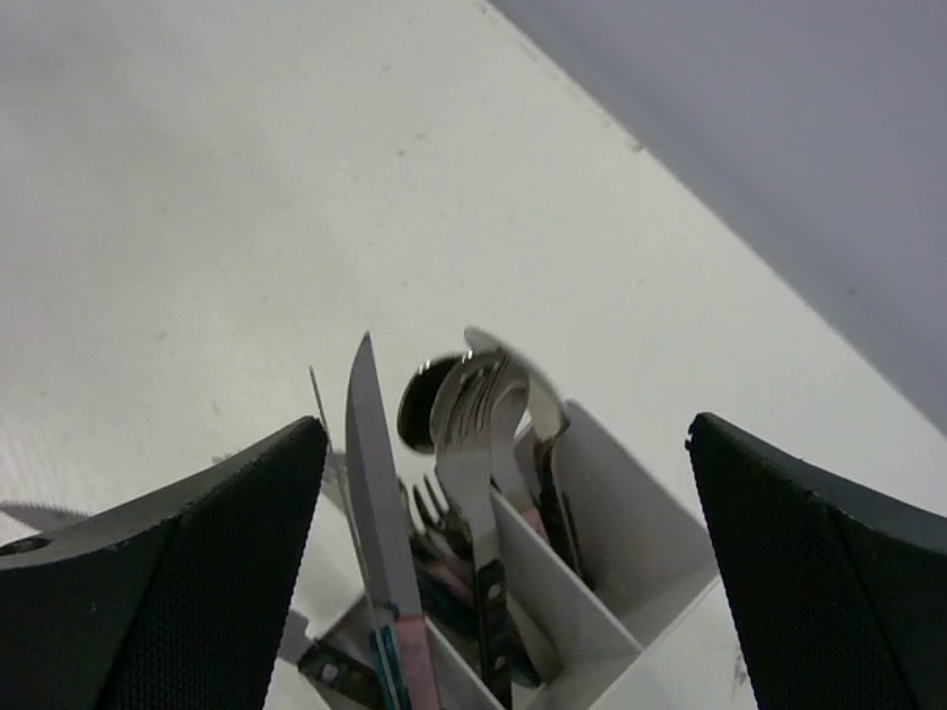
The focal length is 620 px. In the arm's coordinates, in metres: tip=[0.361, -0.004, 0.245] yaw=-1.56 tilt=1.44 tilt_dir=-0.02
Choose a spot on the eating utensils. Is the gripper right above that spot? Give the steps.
Eating utensils: pixel (472, 492)
Going straight down, the gripper lands at: (448, 549)
Gap right in the image ≈ 0.006 m
Gap up in the image ≈ 0.018 m
Image right, in the arm's axes = (cos(yaw), sin(yaw)) = (cos(-1.56), sin(-1.56)) = (0.011, -1.000)
Image up, in the arm's axes = (-sin(yaw), cos(yaw)) = (1.000, 0.011)
Move = gap right * image right + gap up * image up = 0.006 * (0.011, -1.000) + 0.018 * (1.000, 0.011) = (0.018, -0.006) m
New position = tip + move = (0.361, -0.004) + (0.018, -0.006) = (0.379, -0.010) m
Distance to move = sqrt(0.018^2 + (-0.006)^2) = 0.019 m
Lined up (within 0.02 m)? 0.019 < 0.02, so yes
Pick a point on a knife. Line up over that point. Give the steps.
Knife: pixel (372, 460)
Going straight down, the gripper lands at: (448, 549)
Gap right in the image ≈ -0.033 m
Gap up in the image ≈ 0.005 m
Image right, in the arm's axes = (cos(yaw), sin(yaw)) = (cos(-1.56), sin(-1.56)) = (0.011, -1.000)
Image up, in the arm's axes = (-sin(yaw), cos(yaw)) = (1.000, 0.011)
Move = gap right * image right + gap up * image up = -0.033 * (0.011, -1.000) + 0.005 * (1.000, 0.011) = (0.005, 0.033) m
New position = tip + move = (0.361, -0.004) + (0.005, 0.033) = (0.366, 0.029) m
Distance to move = sqrt(0.005^2 + 0.033^2) = 0.033 m
Lined up before the move (within 0.02 m)? 0.033 >= 0.02, so no
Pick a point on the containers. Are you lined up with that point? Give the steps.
Containers: pixel (615, 496)
Going straight down, the gripper lands at: (448, 549)
Gap right in the image ≈ 0.069 m
Gap up in the image ≈ 0.022 m
Image right, in the arm's axes = (cos(yaw), sin(yaw)) = (cos(-1.56), sin(-1.56)) = (0.011, -1.000)
Image up, in the arm's axes = (-sin(yaw), cos(yaw)) = (1.000, 0.011)
Move = gap right * image right + gap up * image up = 0.069 * (0.011, -1.000) + 0.022 * (1.000, 0.011) = (0.023, -0.069) m
New position = tip + move = (0.361, -0.004) + (0.023, -0.069) = (0.384, -0.073) m
Distance to move = sqrt(0.023^2 + (-0.069)^2) = 0.073 m
Lined up (within 0.02 m)? 0.073 >= 0.02, so no
